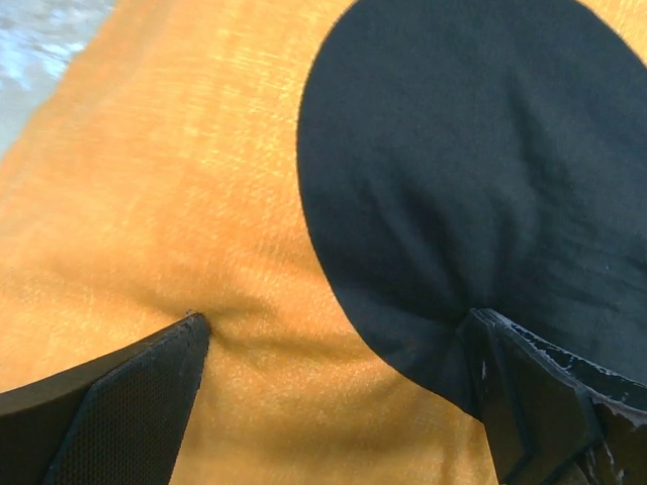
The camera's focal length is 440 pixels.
Question: How far is the spot at pixel <357, 315> from where the picture was taken?
Answer: 15.7 cm

Question: Can you tell how far the spot at pixel <484, 150> is from the camera?
Answer: 16.1 cm

Question: nearer the camera? the spot at pixel <288, 259> or the spot at pixel <548, 440>
Answer: the spot at pixel <548, 440>

Question: Check whether the spot at pixel <177, 378> lies at a greater depth than the spot at pixel <423, 220>. Write 1 for yes and 0 for no.
Answer: 0

Question: How much distance separates the camera from the spot at pixel <258, 175>?
Answer: 16.1 cm

Question: Measure the spot at pixel <548, 440> to the spot at pixel <423, 220>, straight line.
Answer: 8.9 cm

